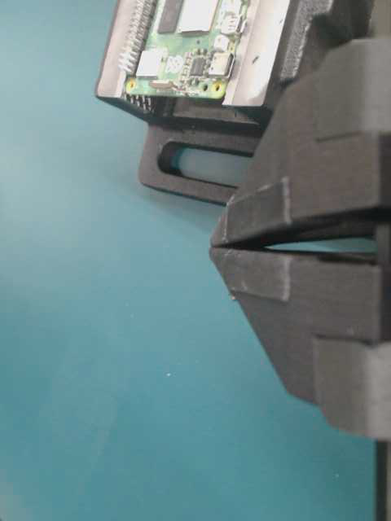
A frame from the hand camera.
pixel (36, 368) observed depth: 0.307m
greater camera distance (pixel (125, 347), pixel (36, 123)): pixel (36, 123)
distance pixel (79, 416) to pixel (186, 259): 0.107m
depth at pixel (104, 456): 0.267m
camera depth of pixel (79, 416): 0.281m
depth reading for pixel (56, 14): 0.332m
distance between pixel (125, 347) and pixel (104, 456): 0.057m
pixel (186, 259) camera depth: 0.250m
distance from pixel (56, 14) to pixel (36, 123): 0.072m
